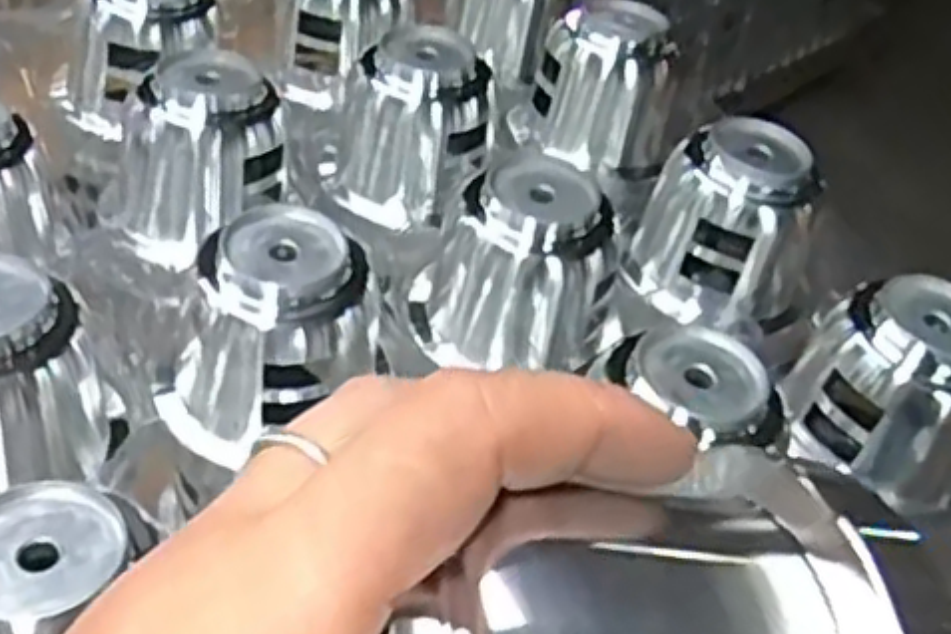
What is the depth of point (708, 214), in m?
0.48
